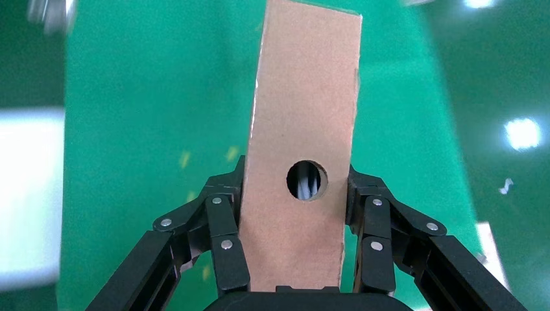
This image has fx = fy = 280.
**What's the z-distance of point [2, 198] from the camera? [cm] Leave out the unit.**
33.9

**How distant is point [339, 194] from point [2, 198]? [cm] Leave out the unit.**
41.5

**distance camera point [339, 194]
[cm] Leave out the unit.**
13.6

